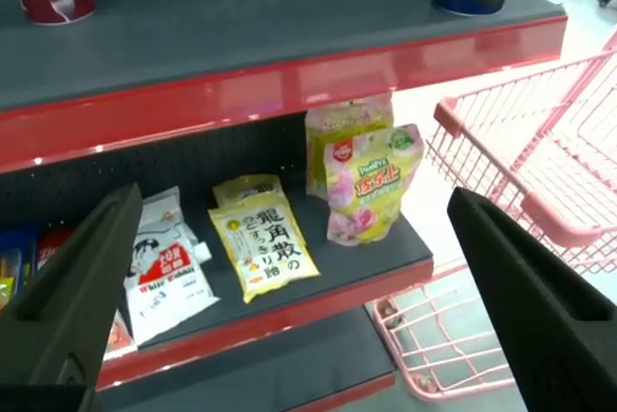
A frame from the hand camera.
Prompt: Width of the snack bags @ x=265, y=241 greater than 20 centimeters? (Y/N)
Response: N

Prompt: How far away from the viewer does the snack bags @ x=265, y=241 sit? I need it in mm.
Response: 676 millimeters

